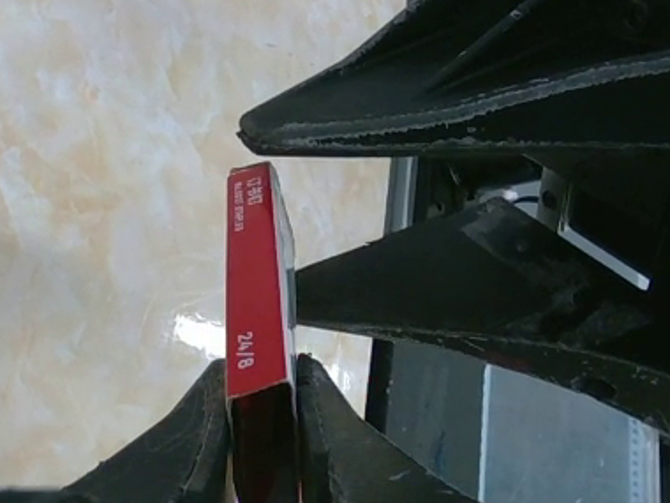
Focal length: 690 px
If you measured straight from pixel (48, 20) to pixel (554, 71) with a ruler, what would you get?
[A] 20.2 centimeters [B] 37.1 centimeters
A
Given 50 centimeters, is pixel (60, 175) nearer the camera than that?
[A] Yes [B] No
A
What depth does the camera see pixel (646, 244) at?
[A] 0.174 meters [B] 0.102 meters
A
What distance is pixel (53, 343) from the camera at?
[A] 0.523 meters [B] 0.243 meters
B
